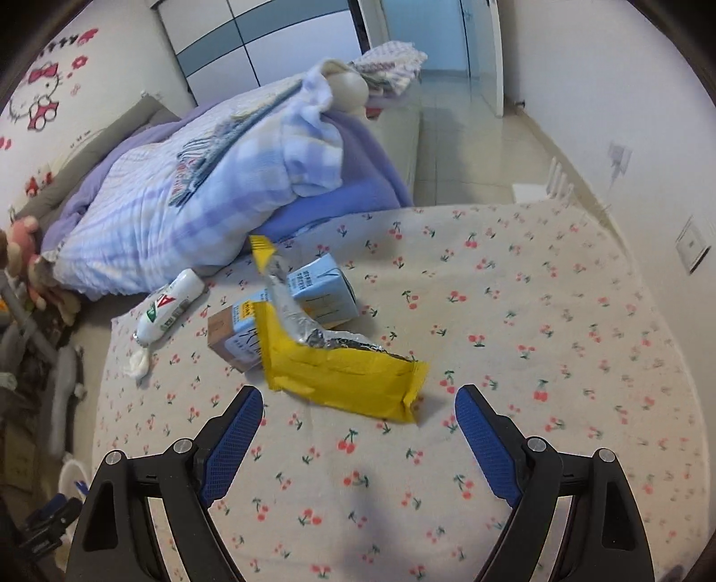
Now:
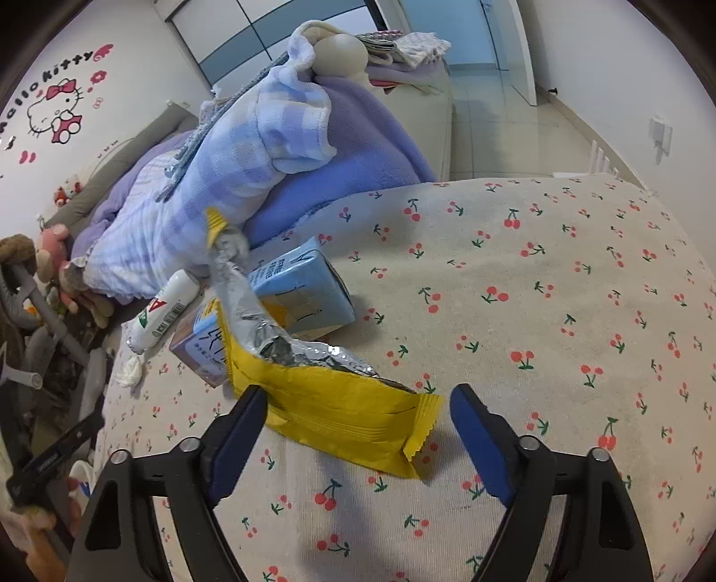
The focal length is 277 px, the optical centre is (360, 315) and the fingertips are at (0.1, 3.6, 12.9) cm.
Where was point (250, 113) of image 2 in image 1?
[276, 143]
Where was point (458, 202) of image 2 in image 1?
[431, 226]
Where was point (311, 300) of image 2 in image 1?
[331, 303]
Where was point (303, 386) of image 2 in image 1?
[338, 362]
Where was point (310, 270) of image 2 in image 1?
[335, 284]
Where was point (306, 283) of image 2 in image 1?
[330, 292]
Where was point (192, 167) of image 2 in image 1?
[214, 180]
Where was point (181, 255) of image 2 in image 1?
[191, 256]
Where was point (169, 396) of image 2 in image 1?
[185, 383]
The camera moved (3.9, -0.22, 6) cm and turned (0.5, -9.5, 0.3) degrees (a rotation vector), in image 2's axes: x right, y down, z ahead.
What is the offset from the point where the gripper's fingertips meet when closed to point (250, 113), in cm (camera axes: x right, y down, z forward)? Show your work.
Match in image 1: (276, 143)
Lens distortion: too large to triangulate
Estimated depth ≈ 14.8 cm
Right of the camera ≈ -7.9 cm
Down from the camera ≈ -14.5 cm
Offset = (right, down, depth) - fingertips = (-7.9, -14.5, 14.8) - (0.1, 3.6, 12.9) = (-8.0, -18.1, 1.9) cm
Between the fingers? no
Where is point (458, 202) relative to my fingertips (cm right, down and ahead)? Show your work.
Match in image 1: (431, 226)
Lens distortion: too large to triangulate
Estimated depth ≈ 19.0 cm
Right of the camera ≈ 7.5 cm
Down from the camera ≈ -8.7 cm
Offset = (right, down, depth) - fingertips = (7.5, -8.7, 19.0) - (0.1, 3.6, 12.9) = (7.4, -12.3, 6.1) cm
Between the fingers? no
